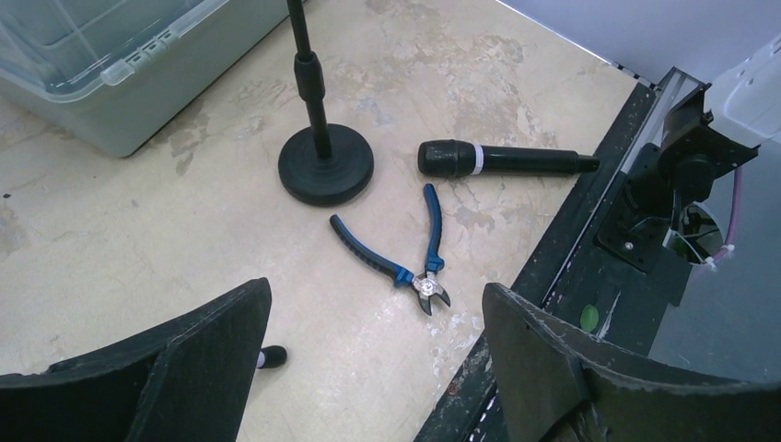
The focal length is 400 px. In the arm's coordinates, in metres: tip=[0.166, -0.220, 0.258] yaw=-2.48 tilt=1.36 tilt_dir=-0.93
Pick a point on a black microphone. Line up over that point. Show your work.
Black microphone: at (451, 158)
Going straight down, the gripper lands at: (357, 384)
Offset right in the picture ≈ 0.095 m
Offset up in the picture ≈ 0.236 m
Picture right, in the arm's axes = (cos(yaw), sin(yaw)) = (cos(-2.48), sin(-2.48)) = (-0.789, -0.614)
Picture up, in the arm's axes = (-sin(yaw), cos(yaw)) = (0.614, -0.789)
Move = offset right · picture right + offset up · picture up = 0.095 · (-0.789, -0.614) + 0.236 · (0.614, -0.789) = (0.070, -0.245) m
New position = tip + move = (0.166, -0.220) + (0.070, -0.245) = (0.236, -0.465) m
Length of the move = √(0.070² + (-0.245)²) = 0.255 m
Lined up already (within 0.02 m)? 0.255 ≥ 0.02, so no
